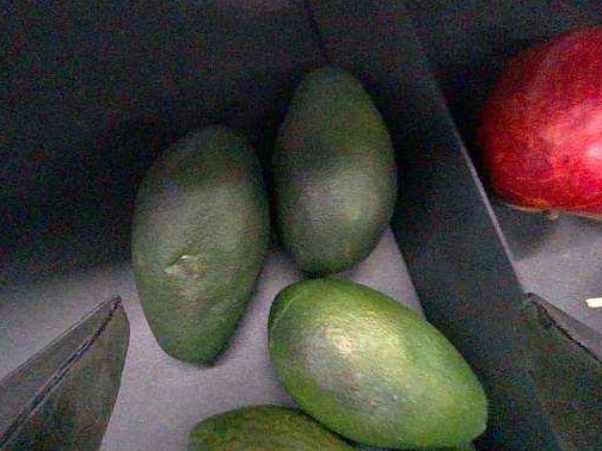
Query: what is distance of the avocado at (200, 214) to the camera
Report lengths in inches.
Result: roughly 7.2 inches
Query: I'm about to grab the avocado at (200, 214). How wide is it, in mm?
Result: roughly 55 millimetres
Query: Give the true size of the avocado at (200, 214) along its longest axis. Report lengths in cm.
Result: roughly 9.7 centimetres
